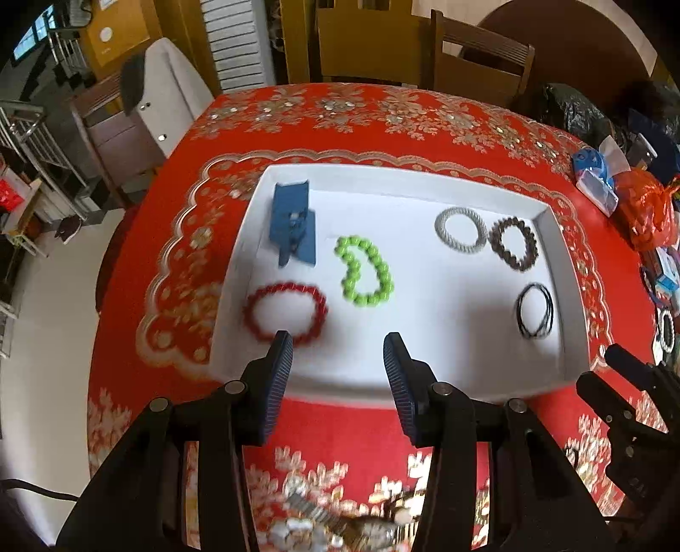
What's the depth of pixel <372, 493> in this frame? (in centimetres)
15.1 centimetres.
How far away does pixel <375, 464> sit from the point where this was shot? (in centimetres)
16.2 centimetres.
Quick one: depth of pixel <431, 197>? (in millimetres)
263 millimetres.
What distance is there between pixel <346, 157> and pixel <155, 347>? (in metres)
0.300 metres.
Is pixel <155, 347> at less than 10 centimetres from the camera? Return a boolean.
False
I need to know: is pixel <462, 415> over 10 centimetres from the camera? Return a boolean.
False
